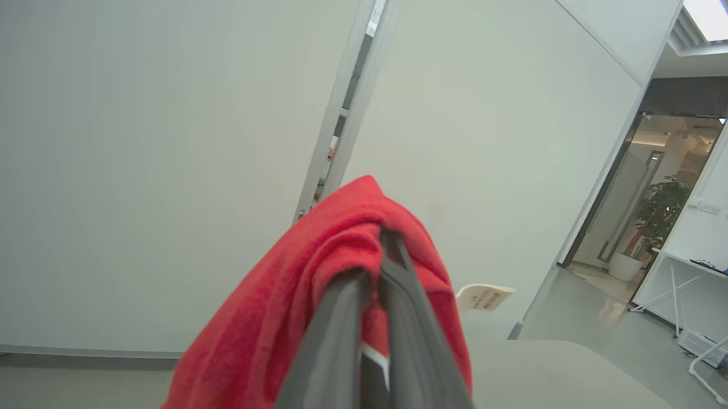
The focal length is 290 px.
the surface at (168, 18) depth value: 468 millimeters
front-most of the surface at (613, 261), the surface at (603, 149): the surface at (603, 149)
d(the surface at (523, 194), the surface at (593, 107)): 365 millimeters
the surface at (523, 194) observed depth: 924 millimeters
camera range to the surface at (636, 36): 861 millimeters
